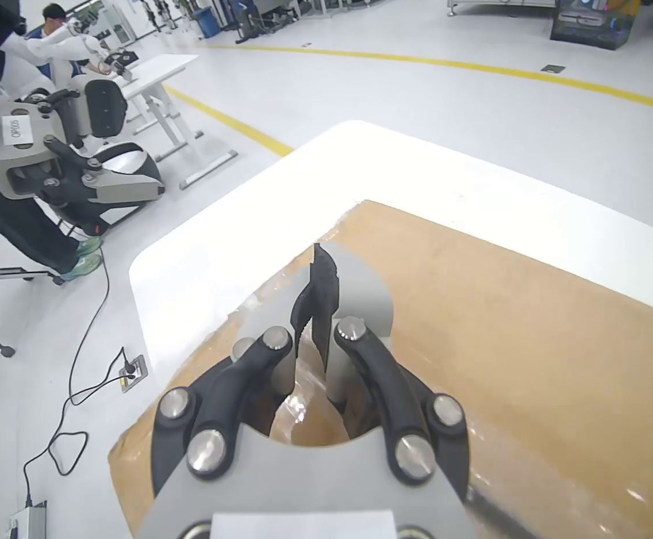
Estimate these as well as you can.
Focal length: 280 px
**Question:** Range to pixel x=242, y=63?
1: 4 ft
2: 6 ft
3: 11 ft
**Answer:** 3: 11 ft

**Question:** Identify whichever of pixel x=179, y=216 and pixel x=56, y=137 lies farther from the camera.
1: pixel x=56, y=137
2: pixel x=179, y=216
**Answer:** 2: pixel x=179, y=216

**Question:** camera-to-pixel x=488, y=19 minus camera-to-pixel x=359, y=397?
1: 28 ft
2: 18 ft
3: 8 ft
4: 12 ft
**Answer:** 3: 8 ft

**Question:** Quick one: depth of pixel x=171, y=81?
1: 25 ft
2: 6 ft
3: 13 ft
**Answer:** 3: 13 ft

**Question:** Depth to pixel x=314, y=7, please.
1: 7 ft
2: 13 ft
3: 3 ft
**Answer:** 2: 13 ft

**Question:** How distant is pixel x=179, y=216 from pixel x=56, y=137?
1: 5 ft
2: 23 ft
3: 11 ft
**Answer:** 1: 5 ft

